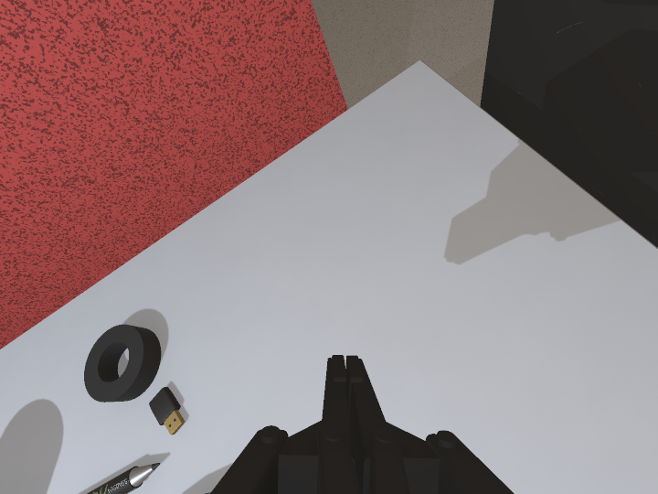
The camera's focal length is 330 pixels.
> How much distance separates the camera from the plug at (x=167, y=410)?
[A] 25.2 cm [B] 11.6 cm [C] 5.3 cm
[A] 25.2 cm
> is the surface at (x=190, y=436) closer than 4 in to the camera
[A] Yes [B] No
[B] No
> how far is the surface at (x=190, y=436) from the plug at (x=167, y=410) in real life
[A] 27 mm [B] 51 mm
[A] 27 mm
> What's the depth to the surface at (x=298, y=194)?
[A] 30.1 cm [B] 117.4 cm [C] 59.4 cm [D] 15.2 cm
[A] 30.1 cm
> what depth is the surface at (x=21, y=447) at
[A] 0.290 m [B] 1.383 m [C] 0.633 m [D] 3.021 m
[A] 0.290 m
